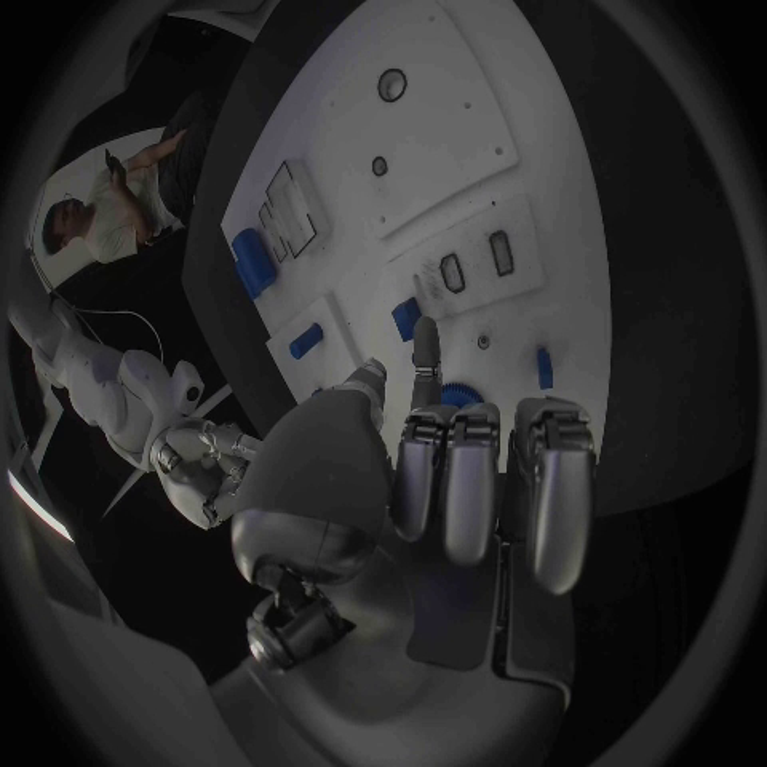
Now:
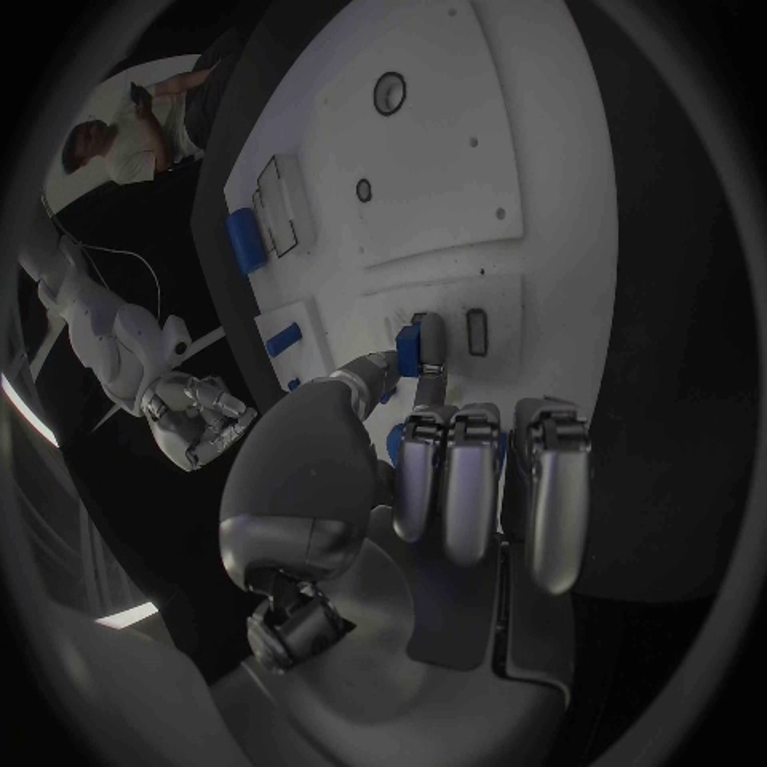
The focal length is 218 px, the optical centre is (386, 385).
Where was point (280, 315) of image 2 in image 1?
[297, 323]
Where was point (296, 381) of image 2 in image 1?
[318, 389]
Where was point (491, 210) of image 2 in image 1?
[491, 150]
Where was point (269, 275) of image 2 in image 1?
[278, 291]
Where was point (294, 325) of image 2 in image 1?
[314, 325]
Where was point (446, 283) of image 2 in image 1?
[467, 220]
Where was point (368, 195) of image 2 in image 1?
[384, 169]
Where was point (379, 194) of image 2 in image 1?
[394, 164]
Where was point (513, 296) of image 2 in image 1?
[523, 210]
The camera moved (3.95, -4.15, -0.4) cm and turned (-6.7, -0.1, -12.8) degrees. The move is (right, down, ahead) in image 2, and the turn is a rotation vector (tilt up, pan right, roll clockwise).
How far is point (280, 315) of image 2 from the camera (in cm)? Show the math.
Same point in image 1: (297, 323)
Lens distortion: too large to triangulate
Depth by eye ≈ 23.8 cm
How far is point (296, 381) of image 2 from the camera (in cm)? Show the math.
Same point in image 1: (318, 389)
Lens distortion: small
Corrected for the turn = (318, 389) rotated by (6.7, 0.1, 12.8) degrees = (321, 348)
Shift in y = 348 - 381 = -33 px
Pixels from centre = 348 - 385 = -37 px
Depth = (focal length · move down - pixels from centre · move ahead) / shift = (218 · (-4.15) - (-37) · (-0.4)) / (-33) = (-904.7 - 14.8) / (-33) = -919.5 / (-33) = 27.9 cm
